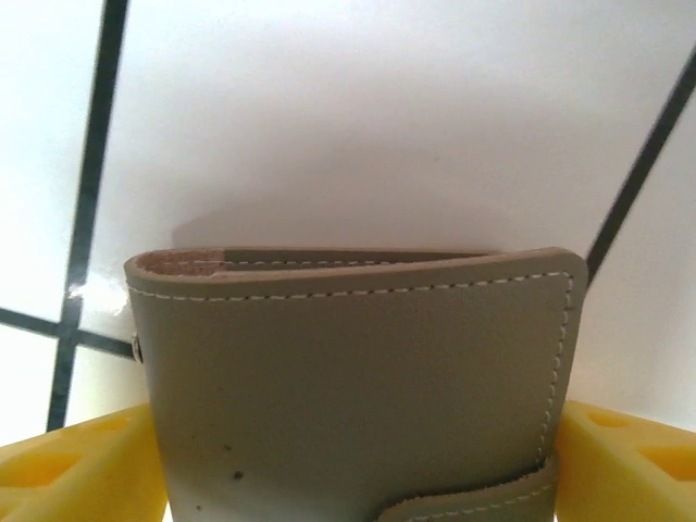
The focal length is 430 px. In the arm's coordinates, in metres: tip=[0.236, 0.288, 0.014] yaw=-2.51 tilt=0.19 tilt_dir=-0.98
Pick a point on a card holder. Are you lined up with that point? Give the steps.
Card holder: at (358, 381)
Going straight down, the gripper lands at: (357, 424)
Error right in the picture ≈ 0.000 m
Error up in the picture ≈ 0.024 m
Picture right, in the arm's axes = (cos(yaw), sin(yaw)) = (cos(-2.51), sin(-2.51)) = (-0.807, -0.590)
Picture up, in the arm's axes = (-sin(yaw), cos(yaw)) = (0.590, -0.807)
Move = error right · picture right + error up · picture up = 0.000 · (-0.807, -0.590) + 0.024 · (0.590, -0.807) = (0.014, -0.019) m
Target = tip + move = (0.236, 0.288) + (0.014, -0.019) = (0.250, 0.269) m
Distance to move = √(0.014² + (-0.019)²) = 0.024 m
Lined up (within 0.02 m)? 0.024 ≥ 0.02, so no
